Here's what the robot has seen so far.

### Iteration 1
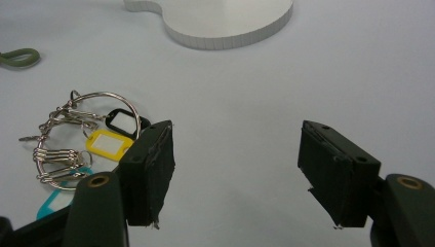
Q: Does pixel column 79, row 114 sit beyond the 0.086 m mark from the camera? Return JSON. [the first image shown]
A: {"result": true}

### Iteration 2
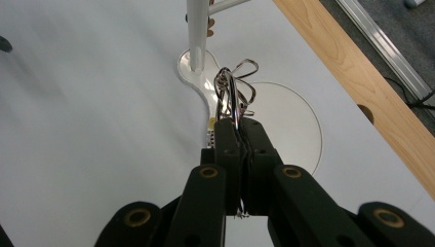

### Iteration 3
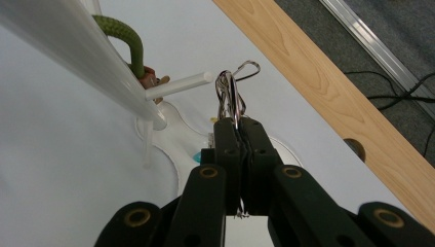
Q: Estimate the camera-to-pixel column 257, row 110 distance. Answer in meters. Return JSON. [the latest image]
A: {"result_m": 0.304}
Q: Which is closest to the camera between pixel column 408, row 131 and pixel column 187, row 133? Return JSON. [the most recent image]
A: {"result": "pixel column 187, row 133"}
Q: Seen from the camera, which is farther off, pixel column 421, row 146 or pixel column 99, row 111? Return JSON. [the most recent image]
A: {"result": "pixel column 421, row 146"}
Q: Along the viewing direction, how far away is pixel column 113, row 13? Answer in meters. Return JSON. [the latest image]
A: {"result_m": 0.302}
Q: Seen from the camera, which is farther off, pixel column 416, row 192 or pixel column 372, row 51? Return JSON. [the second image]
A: {"result": "pixel column 372, row 51"}
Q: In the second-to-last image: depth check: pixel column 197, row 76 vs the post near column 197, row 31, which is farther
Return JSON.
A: {"result": "pixel column 197, row 76"}
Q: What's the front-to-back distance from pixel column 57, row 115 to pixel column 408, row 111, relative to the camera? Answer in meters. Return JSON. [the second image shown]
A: {"result_m": 0.065}
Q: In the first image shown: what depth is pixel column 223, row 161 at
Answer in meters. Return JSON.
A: {"result_m": 0.172}
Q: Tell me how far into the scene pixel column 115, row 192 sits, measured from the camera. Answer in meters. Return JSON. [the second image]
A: {"result_m": 0.303}
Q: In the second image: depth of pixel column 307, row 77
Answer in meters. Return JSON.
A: {"result_m": 0.349}
